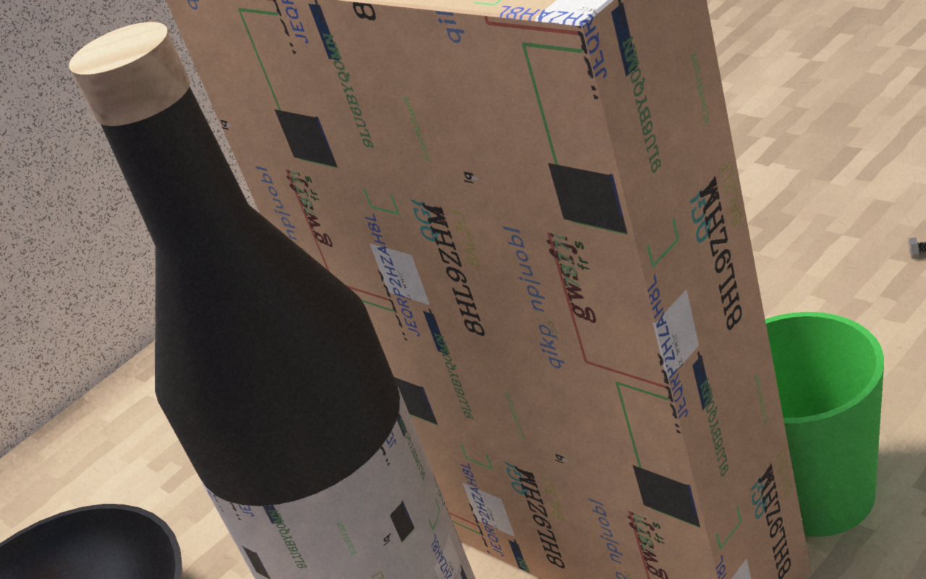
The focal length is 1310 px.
**Tell me how far into the scene the bottle located at (263, 350) sits, measured from the camera.**
16.1 inches

**How far is it from the bottle located at (263, 350) over to the cup located at (838, 437)?**
9.2 inches

**Estimate the distance between the camera and the cup located at (838, 437).**
20.0 inches

